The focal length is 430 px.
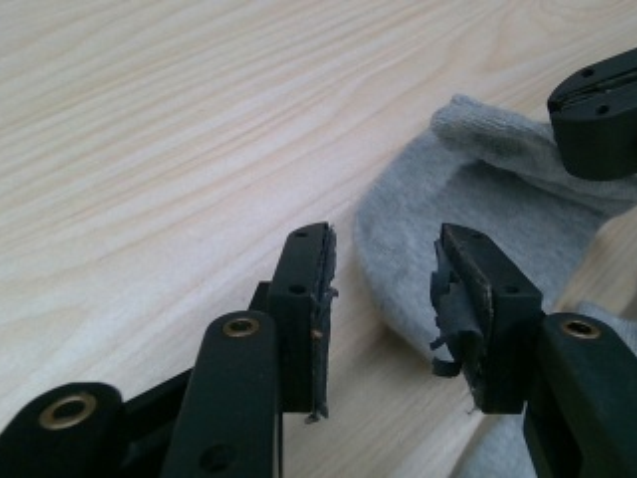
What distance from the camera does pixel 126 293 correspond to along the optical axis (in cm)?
13.9

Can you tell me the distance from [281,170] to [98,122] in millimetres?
74

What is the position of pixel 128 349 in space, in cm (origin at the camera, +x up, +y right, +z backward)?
(-3.2, -5.6, -13.0)

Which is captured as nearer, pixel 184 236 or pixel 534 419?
pixel 534 419

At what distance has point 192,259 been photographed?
0.479ft

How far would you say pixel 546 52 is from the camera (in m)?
0.22

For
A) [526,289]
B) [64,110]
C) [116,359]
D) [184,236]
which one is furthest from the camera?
[64,110]

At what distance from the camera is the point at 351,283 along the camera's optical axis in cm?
14.0

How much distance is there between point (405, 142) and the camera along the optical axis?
180 mm

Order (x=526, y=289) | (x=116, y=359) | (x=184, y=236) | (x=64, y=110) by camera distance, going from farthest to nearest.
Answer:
(x=64, y=110), (x=184, y=236), (x=116, y=359), (x=526, y=289)

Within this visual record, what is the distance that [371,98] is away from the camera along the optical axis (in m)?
0.19

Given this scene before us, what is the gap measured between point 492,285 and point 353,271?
72 mm

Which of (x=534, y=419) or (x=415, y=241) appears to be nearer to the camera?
(x=534, y=419)

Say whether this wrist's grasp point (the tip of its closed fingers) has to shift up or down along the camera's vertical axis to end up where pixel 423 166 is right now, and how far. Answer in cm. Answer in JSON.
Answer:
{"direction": "up", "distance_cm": 3.5}

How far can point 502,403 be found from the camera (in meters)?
0.07

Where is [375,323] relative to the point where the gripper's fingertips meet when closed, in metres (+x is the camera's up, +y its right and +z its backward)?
(-0.021, 0.000, -0.026)

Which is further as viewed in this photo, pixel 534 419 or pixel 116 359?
pixel 116 359

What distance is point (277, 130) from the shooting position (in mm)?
178

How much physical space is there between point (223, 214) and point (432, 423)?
9.7 centimetres

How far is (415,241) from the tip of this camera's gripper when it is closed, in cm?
3.9

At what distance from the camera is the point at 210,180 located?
0.16 metres

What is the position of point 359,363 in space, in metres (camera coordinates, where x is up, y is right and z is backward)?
(-0.038, 0.013, -0.132)

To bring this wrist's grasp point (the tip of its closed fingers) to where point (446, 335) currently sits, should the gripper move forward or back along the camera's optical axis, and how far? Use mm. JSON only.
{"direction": "back", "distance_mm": 31}

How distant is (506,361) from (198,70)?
17.5 centimetres

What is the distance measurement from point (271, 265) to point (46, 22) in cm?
15.9

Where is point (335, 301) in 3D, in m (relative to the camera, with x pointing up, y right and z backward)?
(-0.020, 0.006, -0.140)

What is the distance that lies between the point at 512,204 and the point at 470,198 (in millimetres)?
16
